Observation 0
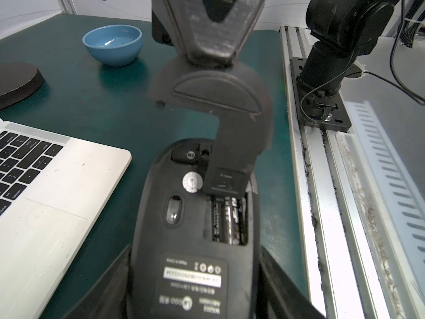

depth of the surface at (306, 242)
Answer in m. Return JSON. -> {"answer_m": 0.184}
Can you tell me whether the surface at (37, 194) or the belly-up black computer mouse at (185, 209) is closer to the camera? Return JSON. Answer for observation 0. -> {"answer": "belly-up black computer mouse at (185, 209)"}
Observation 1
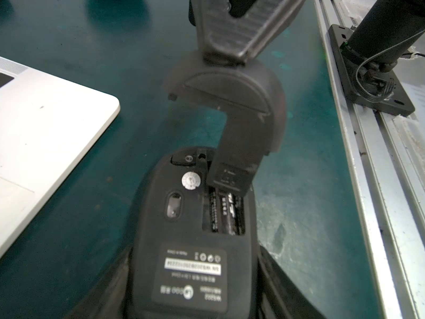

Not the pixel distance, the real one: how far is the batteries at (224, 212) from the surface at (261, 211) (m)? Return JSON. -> {"answer_m": 0.048}
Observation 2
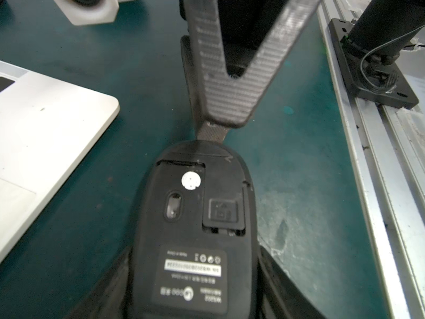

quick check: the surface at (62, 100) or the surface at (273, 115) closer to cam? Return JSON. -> {"answer": "surface at (62, 100)"}
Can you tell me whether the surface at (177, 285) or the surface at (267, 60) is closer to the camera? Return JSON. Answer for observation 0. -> {"answer": "surface at (177, 285)"}
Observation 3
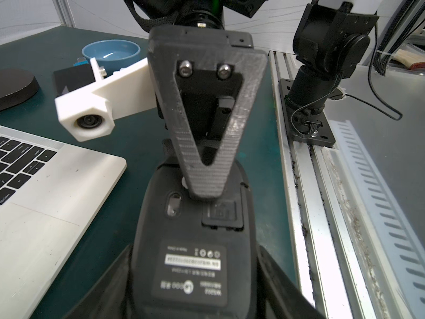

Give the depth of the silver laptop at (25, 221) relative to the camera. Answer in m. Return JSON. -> {"answer_m": 0.153}
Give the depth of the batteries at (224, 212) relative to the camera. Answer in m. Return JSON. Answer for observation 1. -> {"answer_m": 0.087}
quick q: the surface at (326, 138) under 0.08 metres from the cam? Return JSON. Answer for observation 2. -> {"answer": false}
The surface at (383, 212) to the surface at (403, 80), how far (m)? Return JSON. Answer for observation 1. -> {"answer_m": 0.215}
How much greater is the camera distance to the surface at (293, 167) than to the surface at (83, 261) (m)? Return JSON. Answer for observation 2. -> {"answer_m": 0.059}
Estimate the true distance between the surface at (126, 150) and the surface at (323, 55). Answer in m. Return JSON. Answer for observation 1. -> {"answer_m": 0.308}
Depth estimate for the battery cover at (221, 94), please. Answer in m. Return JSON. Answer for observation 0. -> {"answer_m": 0.060}
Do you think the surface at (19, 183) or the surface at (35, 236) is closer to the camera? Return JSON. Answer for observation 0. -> {"answer": "surface at (35, 236)"}
